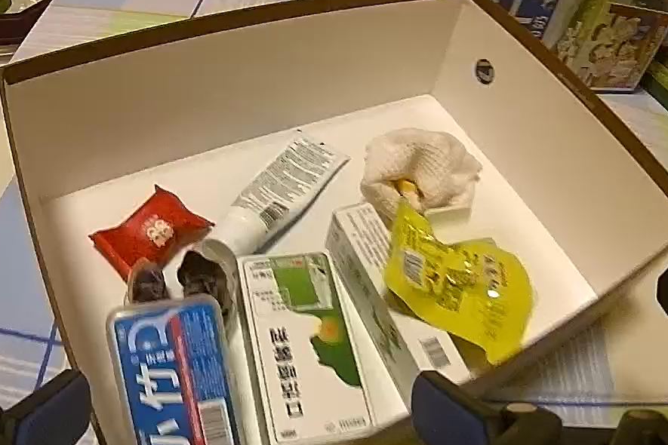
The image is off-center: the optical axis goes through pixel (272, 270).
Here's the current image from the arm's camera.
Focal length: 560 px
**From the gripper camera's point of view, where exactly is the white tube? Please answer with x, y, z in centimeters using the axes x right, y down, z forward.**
(2.2, -2.9, 37.0)

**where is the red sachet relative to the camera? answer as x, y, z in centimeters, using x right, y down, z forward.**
(-6.2, -0.6, 33.3)

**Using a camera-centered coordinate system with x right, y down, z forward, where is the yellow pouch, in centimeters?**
(11.4, 2.4, 30.2)

